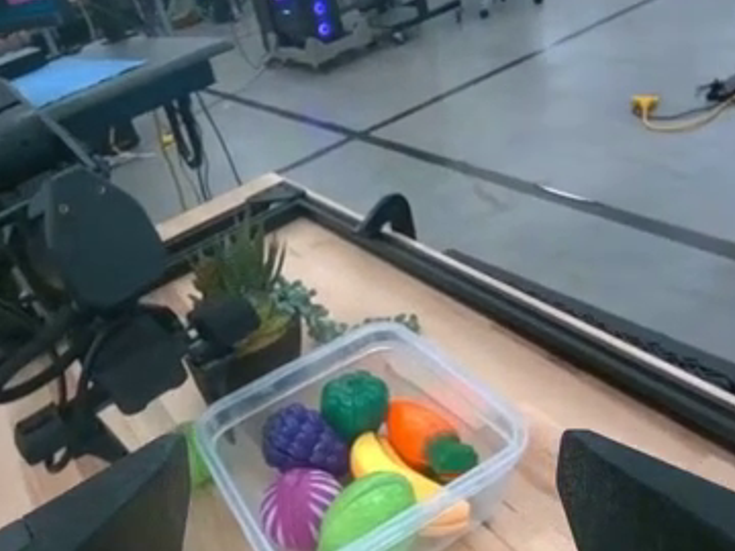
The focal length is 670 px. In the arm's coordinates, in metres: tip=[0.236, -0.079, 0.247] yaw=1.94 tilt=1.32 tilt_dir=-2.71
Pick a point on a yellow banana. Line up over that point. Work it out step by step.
Yellow banana: pixel (372, 452)
Spot straight below the gripper: below the picture
Error right in the picture ≈ -0.023 m
Error up in the picture ≈ 0.235 m
Picture right, in the arm's axes = (cos(yaw), sin(yaw)) = (cos(1.94), sin(1.94)) = (-0.361, 0.933)
Picture up, in the arm's axes = (-sin(yaw), cos(yaw)) = (-0.933, -0.361)
Move = error right × picture right + error up × picture up = -0.023 × (-0.361, 0.933) + 0.235 × (-0.933, -0.361) = (-0.211, -0.106) m
Target = tip + move = (0.236, -0.079) + (-0.211, -0.106) = (0.025, -0.185) m
Distance to move = √((-0.211)² + (-0.106)²) = 0.236 m
Lined up before the move (within 0.02 m)? 0.236 ≥ 0.02, so no
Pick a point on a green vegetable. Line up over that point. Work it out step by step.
Green vegetable: pixel (354, 398)
Spot straight below the gripper: below the picture
Error right in the picture ≈ -0.030 m
Error up in the picture ≈ 0.272 m
Picture right, in the arm's axes = (cos(yaw), sin(yaw)) = (cos(1.94), sin(1.94)) = (-0.361, 0.933)
Picture up, in the arm's axes = (-sin(yaw), cos(yaw)) = (-0.933, -0.361)
Move = error right × picture right + error up × picture up = -0.030 × (-0.361, 0.933) + 0.272 × (-0.933, -0.361) = (-0.243, -0.126) m
Target = tip + move = (0.236, -0.079) + (-0.243, -0.126) = (-0.007, -0.205) m
Distance to move = √((-0.243)² + (-0.126)²) = 0.274 m
Lined up before the move (within 0.02 m)? 0.274 ≥ 0.02, so no
